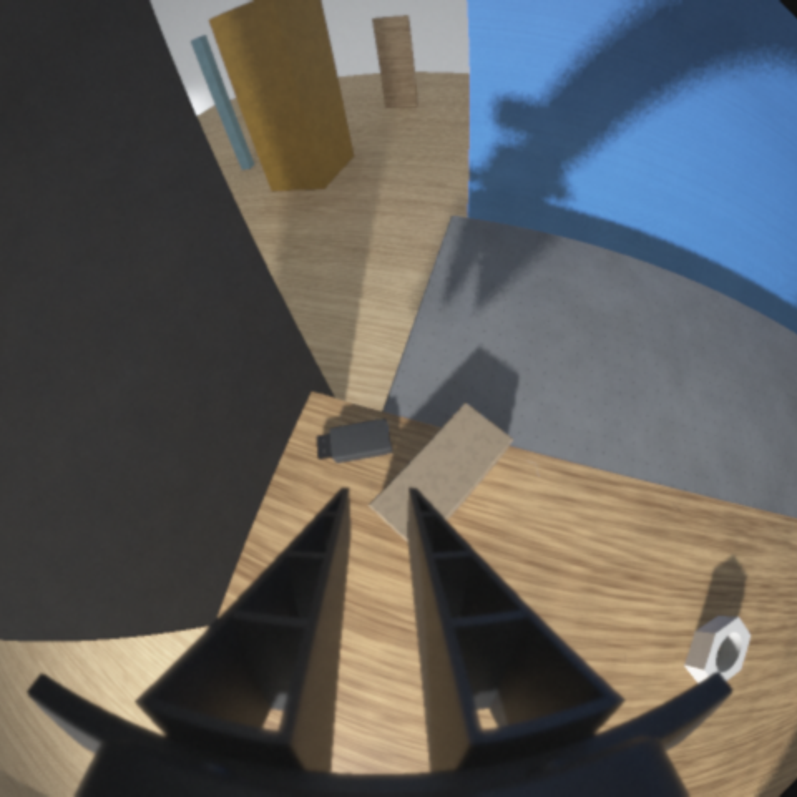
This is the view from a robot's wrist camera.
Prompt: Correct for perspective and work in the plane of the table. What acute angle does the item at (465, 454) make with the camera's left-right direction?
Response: 47 degrees

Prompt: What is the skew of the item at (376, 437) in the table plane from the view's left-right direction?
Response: 10 degrees

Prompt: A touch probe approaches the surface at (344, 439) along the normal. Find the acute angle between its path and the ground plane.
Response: 90 degrees

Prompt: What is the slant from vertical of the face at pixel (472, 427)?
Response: 90 degrees

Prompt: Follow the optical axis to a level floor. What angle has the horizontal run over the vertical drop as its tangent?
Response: 27 degrees

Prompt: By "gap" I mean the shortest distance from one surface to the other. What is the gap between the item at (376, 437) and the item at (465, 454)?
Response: 1.6 centimeters

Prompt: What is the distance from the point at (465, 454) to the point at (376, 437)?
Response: 5.1 centimeters

